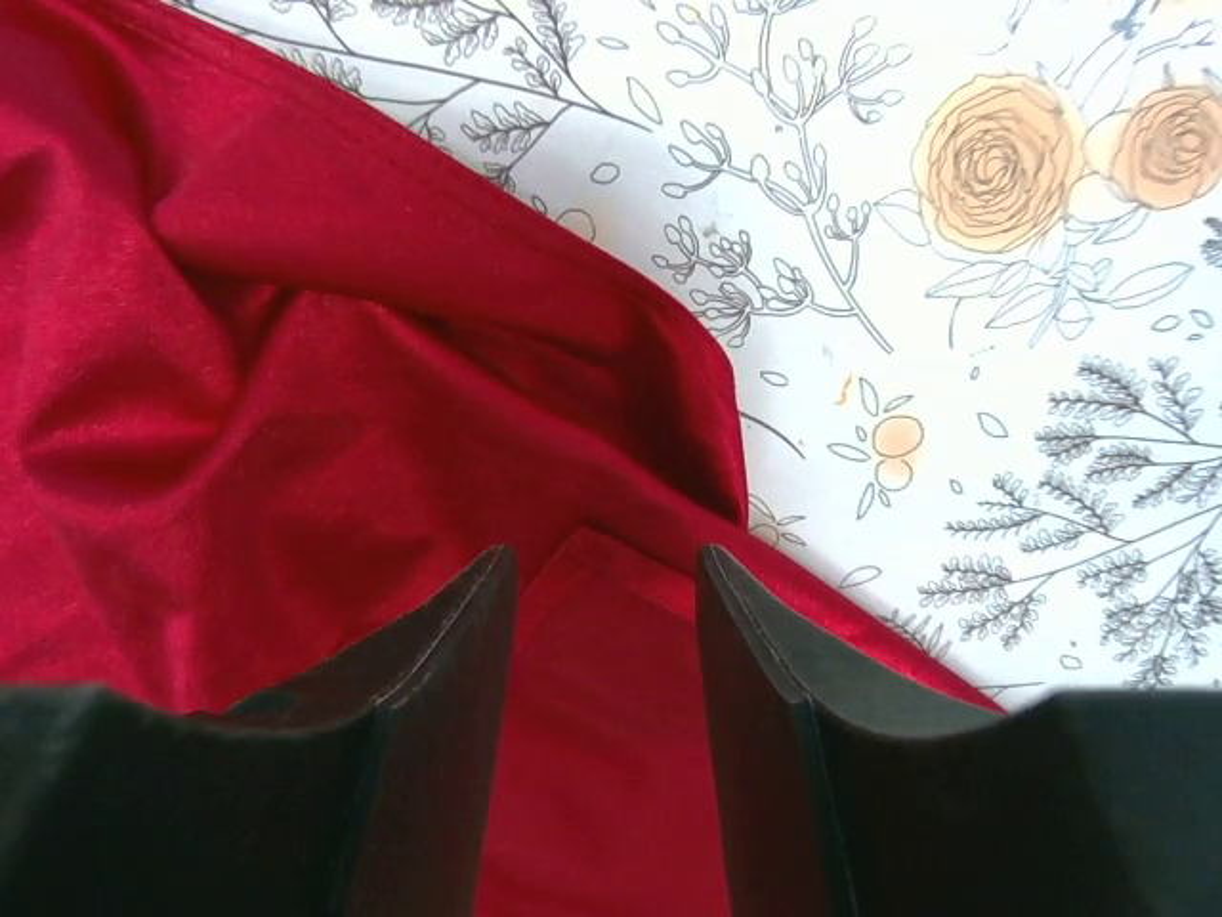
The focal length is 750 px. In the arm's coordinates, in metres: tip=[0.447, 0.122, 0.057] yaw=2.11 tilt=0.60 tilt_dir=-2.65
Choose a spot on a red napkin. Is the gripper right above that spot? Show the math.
Red napkin: pixel (308, 367)
Going straight down, the gripper lands at: (602, 506)
Error right in the picture ≈ -0.068 m
Error up in the picture ≈ 0.034 m
Picture right, in the arm's axes = (cos(yaw), sin(yaw)) = (cos(2.11), sin(2.11)) = (-0.513, 0.858)
Picture up, in the arm's axes = (-sin(yaw), cos(yaw)) = (-0.858, -0.513)
Move = error right × picture right + error up × picture up = -0.068 × (-0.513, 0.858) + 0.034 × (-0.858, -0.513) = (0.006, -0.076) m
Target = tip + move = (0.447, 0.122) + (0.006, -0.076) = (0.453, 0.046) m
Distance to move = √(0.006² + (-0.076)²) = 0.076 m
Lined up (within 0.02 m)? 0.076 ≥ 0.02, so no
